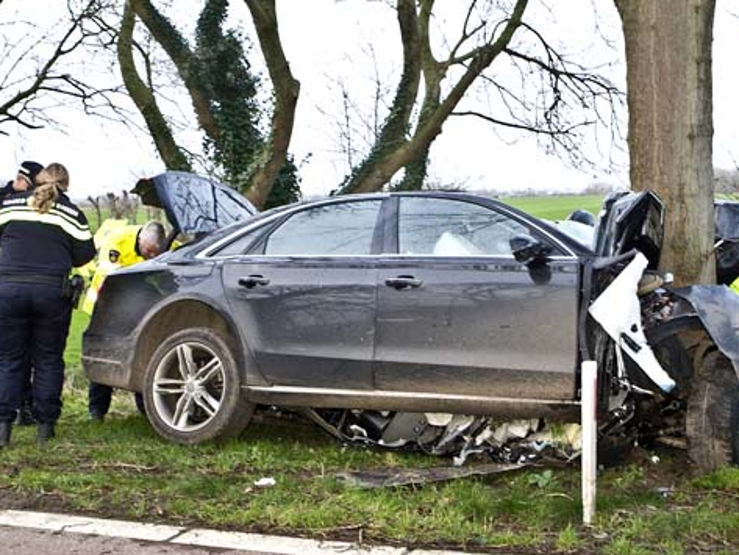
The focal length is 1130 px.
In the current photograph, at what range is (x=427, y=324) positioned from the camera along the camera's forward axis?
22.7ft

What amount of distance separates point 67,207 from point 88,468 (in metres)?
1.96

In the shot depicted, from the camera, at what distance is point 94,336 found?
8.09 meters

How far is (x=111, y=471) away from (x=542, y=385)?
2.61 meters

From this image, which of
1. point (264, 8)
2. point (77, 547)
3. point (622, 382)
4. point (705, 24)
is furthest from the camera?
point (264, 8)

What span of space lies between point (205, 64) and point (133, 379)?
37.8 ft

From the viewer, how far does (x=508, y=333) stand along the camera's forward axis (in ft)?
21.9

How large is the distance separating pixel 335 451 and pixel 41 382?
2.14 m

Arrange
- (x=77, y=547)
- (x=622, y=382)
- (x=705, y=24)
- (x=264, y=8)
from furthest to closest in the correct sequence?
(x=264, y=8) → (x=705, y=24) → (x=622, y=382) → (x=77, y=547)

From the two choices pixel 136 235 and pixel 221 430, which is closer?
pixel 221 430

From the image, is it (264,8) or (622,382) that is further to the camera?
(264,8)

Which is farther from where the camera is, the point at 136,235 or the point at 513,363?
the point at 136,235

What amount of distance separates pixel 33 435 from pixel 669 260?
4.74m

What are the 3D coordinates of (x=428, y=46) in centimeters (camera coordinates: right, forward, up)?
(110, 2077, 429)

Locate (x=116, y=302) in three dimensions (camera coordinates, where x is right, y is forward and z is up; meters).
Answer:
(-1.78, 8.00, -0.17)

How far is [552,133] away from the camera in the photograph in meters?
20.4

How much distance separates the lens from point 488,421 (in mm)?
7023

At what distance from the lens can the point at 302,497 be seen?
611 centimetres

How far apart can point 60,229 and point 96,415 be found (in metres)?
1.93

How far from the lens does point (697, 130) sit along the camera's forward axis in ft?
27.2

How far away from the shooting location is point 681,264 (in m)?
8.24

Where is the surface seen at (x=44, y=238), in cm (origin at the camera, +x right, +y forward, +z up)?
(-220, 767, 27)

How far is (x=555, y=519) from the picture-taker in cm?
561
